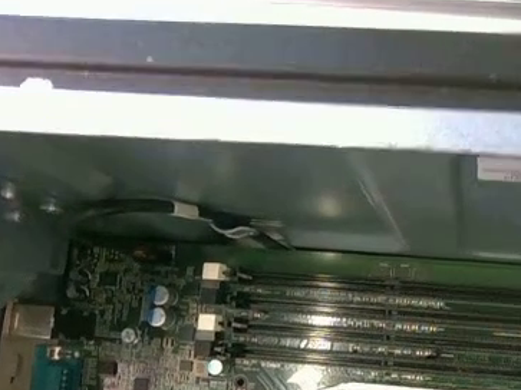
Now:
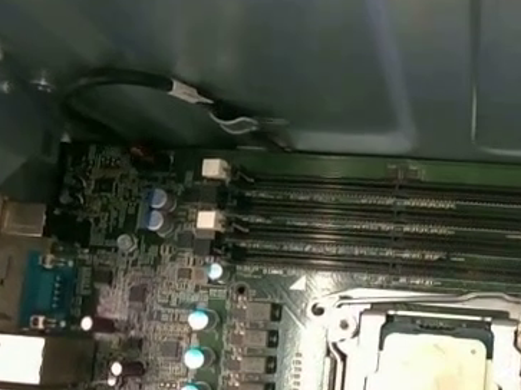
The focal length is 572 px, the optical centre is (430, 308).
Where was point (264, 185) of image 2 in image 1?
[262, 282]
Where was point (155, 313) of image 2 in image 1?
out of view
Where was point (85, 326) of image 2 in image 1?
out of view
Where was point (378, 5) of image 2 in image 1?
[365, 177]
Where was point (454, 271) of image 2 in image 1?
[444, 367]
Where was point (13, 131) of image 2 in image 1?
[24, 254]
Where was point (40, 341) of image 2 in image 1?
out of view
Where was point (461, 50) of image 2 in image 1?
[445, 203]
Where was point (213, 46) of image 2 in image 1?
[212, 187]
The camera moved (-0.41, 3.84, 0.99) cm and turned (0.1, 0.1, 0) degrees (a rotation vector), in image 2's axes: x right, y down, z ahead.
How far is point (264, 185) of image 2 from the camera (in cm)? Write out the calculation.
Same point in image 1: (262, 282)
Lens distortion: small
With the camera's turn undone = (262, 282) rotated by (-0.1, -0.1, 0) degrees = (261, 283)
Parallax in y = 283 - 185 = 98 px
Pixels from centre = 283 - 308 = -25 px
Depth = (focal length · move down - pixels from centre · move ahead) / parallax = (572 · 3.84 - (-25) · 0.99) / 98 = (2196.48 - (-24.75)) / 98 = 2221.23 / 98 = 22.7 cm
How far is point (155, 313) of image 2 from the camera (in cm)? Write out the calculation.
Same point in image 1: out of view, so can't triangulate
Depth ≈ 22.7 cm
